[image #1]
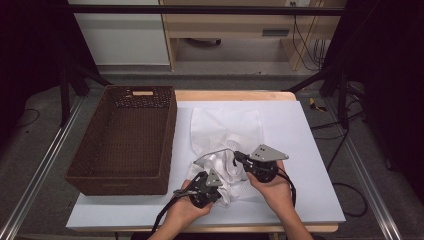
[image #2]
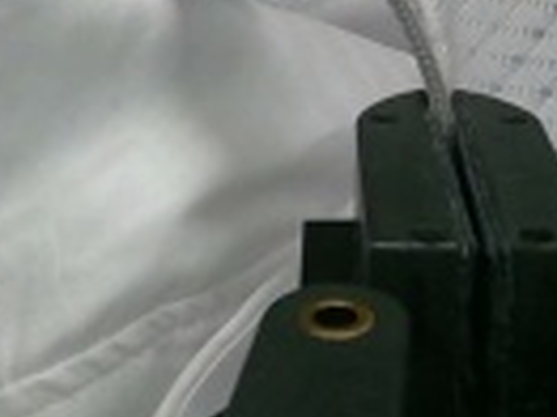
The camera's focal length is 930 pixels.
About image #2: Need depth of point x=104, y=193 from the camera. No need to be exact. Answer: About 6 in
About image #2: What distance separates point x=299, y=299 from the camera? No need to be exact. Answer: About 3 in
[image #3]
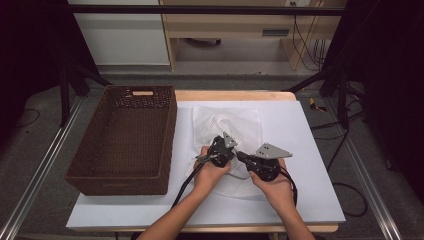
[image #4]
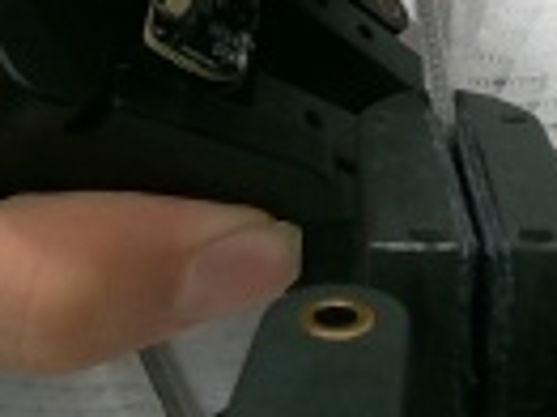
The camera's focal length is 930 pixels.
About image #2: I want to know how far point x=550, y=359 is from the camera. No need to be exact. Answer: About 3 in
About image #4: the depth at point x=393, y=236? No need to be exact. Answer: About 4 in
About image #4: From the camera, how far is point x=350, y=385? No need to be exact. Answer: About 3 in
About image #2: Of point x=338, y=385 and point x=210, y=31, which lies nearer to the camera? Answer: Point x=338, y=385
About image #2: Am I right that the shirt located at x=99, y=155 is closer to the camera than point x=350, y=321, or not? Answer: Nope
